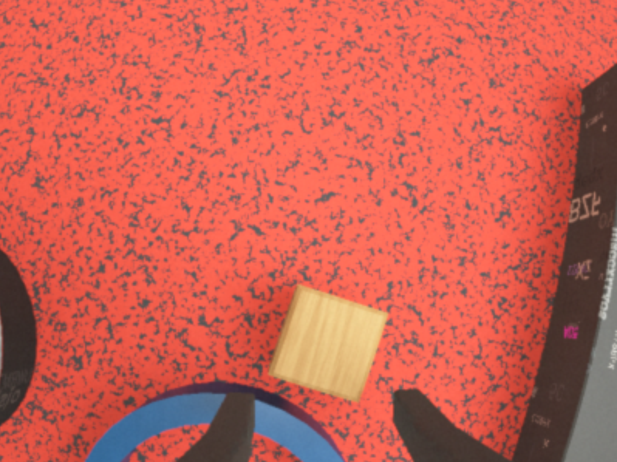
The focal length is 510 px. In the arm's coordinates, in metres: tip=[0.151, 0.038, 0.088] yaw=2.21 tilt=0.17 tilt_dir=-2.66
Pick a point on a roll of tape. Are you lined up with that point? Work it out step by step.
Roll of tape: at (272, 422)
Going straight down, the gripper lands at: (316, 392)
Offset right in the picture ≈ -0.015 m
Offset up in the picture ≈ -0.005 m
Picture right, in the arm's axes = (cos(yaw), sin(yaw)) = (cos(2.21), sin(2.21)) = (-0.597, 0.803)
Picture up, in the arm's axes = (-sin(yaw), cos(yaw)) = (-0.803, -0.597)
Move = offset right · picture right + offset up · picture up = -0.015 · (-0.597, 0.803) + (-0.005) · (-0.803, -0.597) = (0.013, -0.009) m
New position = tip + move = (0.151, 0.038) + (0.013, -0.009) = (0.164, 0.029) m
Distance to move = √(0.013² + (-0.009)²) = 0.016 m
Lined up (within 0.02 m)? 0.016 < 0.02, so yes
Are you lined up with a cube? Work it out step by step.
Cube: at (327, 343)
Going straight down, the gripper lands at: (316, 392)
Offset right in the picture ≈ 0.001 m
Offset up in the picture ≈ 0.020 m
Picture right, in the arm's axes = (cos(yaw), sin(yaw)) = (cos(2.21), sin(2.21)) = (-0.597, 0.803)
Picture up, in the arm's axes = (-sin(yaw), cos(yaw)) = (-0.803, -0.597)
Move = offset right · picture right + offset up · picture up = 0.001 · (-0.597, 0.803) + 0.020 · (-0.803, -0.597) = (-0.017, -0.011) m
New position = tip + move = (0.151, 0.038) + (-0.017, -0.011) = (0.134, 0.027) m
Distance to move = √((-0.017)² + (-0.011)²) = 0.02025 m
Lined up (within 0.02 m)? 0.02025 ≥ 0.02, so no
